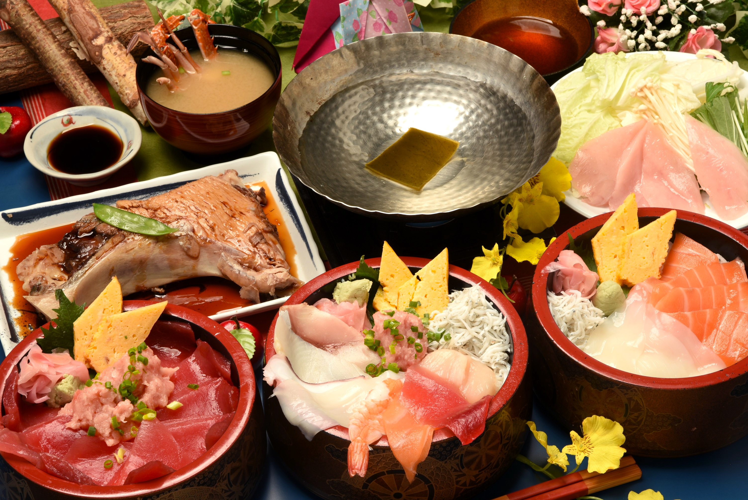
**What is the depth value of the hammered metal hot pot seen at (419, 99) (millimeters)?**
787 millimeters

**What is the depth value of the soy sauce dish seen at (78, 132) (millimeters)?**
840 millimeters

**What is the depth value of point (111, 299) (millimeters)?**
626 millimeters

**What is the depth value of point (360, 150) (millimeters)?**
760 millimeters

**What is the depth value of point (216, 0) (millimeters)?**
978 millimeters

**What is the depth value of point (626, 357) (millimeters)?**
622 millimeters

